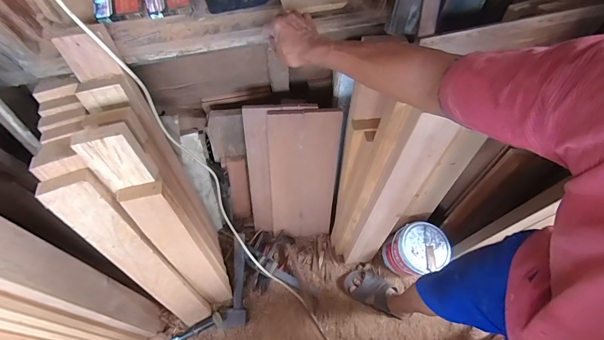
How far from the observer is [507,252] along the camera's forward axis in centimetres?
63.2

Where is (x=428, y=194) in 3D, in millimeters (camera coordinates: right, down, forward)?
(427, 82, 1045)

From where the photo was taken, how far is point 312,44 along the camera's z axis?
1.835 ft

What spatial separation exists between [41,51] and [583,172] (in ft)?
2.899

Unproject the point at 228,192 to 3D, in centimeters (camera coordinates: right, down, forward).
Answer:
(-27.4, 8.4, 115.5)

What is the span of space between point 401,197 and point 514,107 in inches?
25.22

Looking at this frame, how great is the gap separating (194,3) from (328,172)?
0.670 meters

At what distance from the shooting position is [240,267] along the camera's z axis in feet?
3.933

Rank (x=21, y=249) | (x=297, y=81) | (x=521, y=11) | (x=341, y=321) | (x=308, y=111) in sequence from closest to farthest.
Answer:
(x=21, y=249) → (x=521, y=11) → (x=308, y=111) → (x=297, y=81) → (x=341, y=321)

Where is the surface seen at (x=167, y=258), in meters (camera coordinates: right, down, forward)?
(-0.363, 0.238, 0.840)

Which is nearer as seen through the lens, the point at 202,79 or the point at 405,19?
the point at 405,19

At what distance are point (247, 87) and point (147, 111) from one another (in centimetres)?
38.9

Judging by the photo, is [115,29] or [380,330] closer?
[115,29]

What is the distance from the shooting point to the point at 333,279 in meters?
1.243

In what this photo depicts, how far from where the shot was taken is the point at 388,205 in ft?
3.084

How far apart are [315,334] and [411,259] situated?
0.452 metres

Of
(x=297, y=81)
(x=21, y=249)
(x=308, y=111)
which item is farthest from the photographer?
(x=297, y=81)

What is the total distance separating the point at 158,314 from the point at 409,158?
3.350ft

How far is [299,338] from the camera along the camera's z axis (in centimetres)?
115.1

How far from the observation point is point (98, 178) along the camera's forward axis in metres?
0.627

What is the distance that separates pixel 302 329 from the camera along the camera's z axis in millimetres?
1156

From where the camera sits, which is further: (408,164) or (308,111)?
(308,111)

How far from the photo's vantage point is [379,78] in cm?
44.9
